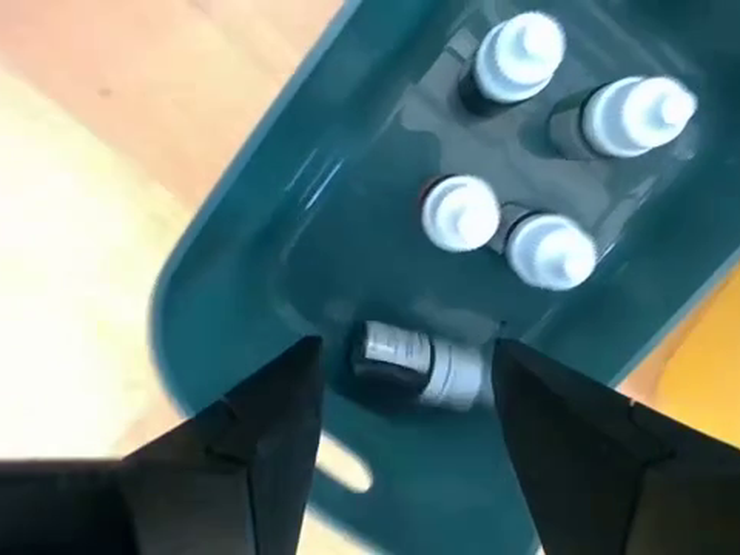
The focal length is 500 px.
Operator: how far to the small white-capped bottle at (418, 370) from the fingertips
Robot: around 0.041 m
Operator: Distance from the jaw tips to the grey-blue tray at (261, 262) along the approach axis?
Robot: around 0.047 m
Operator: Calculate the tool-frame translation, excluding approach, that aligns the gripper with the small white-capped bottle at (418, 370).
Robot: right: 0.005 m and down: 0.023 m
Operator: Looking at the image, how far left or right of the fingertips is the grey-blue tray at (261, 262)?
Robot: left: 0.042 m
